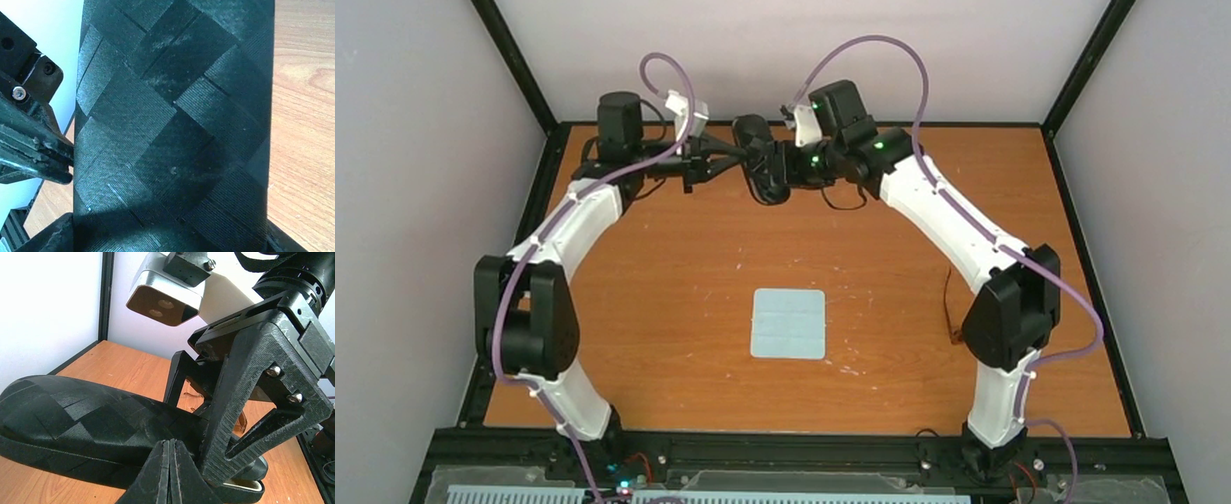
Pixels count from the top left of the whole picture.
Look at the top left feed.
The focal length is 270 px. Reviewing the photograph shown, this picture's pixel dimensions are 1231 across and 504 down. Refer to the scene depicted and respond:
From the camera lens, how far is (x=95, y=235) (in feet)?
0.252

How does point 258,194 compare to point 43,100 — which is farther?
point 43,100

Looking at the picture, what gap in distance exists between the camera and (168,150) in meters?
0.070

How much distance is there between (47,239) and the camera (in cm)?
6.8

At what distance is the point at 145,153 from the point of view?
0.237ft

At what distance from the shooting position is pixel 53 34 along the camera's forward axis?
1.890 ft

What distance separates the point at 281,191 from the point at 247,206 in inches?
10.76

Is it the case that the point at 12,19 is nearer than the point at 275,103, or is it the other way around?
the point at 275,103

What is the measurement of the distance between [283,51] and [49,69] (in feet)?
1.000

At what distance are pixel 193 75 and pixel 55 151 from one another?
0.169ft

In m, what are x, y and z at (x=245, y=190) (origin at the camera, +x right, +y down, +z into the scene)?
(0.020, 0.017, 0.070)

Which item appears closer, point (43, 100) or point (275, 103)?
point (43, 100)

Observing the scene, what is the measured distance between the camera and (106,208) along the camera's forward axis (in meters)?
0.076

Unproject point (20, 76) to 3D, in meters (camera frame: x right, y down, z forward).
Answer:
(-0.081, -0.028, 0.146)

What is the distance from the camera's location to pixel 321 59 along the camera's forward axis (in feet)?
1.069

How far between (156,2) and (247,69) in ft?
0.103

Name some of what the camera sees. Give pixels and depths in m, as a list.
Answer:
- case [173, 106]: 0.071 m

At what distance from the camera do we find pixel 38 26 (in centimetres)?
55.1
